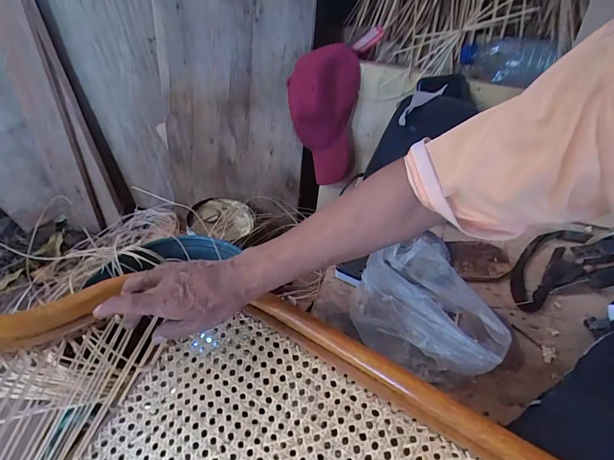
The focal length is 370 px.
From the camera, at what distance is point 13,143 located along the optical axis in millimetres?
1164

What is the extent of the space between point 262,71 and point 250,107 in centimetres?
8.5

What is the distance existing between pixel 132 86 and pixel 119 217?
0.47 m

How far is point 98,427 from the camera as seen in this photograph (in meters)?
0.41

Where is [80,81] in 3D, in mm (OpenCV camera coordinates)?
(-628, -411, 1039)

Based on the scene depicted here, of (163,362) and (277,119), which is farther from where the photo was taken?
(277,119)

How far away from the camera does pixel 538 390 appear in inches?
18.44

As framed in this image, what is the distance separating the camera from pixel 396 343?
474 mm

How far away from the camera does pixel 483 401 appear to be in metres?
0.46

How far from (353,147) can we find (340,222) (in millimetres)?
414

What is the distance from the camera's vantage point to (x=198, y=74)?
886 millimetres

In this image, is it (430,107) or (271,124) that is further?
(271,124)

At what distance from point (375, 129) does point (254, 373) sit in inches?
20.77

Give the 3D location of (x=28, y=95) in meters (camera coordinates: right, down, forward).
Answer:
(-0.744, -0.359, 1.003)

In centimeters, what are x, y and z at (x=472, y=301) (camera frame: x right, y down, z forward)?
(20.6, 8.9, 46.6)

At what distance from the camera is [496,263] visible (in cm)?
58.2

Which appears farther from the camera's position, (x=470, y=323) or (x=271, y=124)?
(x=271, y=124)

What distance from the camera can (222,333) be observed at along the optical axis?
0.45 metres

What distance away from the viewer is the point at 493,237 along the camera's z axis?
1.182ft

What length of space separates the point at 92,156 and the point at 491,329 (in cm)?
116.7

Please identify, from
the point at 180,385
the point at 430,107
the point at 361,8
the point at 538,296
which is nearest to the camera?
the point at 180,385

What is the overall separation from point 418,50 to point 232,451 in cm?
70.8

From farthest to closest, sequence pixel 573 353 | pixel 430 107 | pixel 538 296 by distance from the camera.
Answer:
1. pixel 430 107
2. pixel 538 296
3. pixel 573 353
